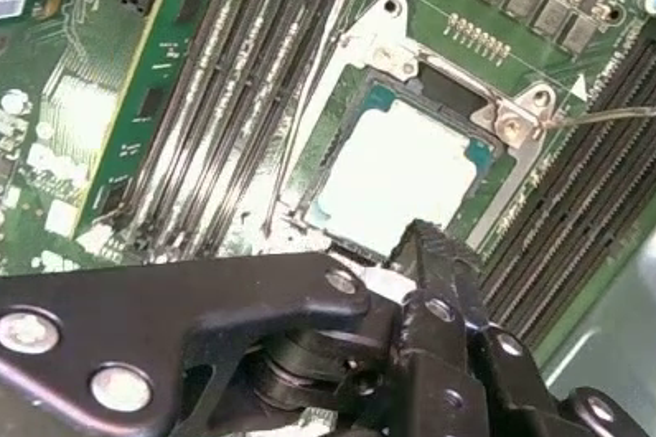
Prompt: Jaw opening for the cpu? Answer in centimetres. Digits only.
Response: 4.3

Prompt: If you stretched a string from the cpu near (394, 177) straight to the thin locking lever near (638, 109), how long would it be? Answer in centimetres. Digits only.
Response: 8.3

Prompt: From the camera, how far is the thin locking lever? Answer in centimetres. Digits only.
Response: 21.3

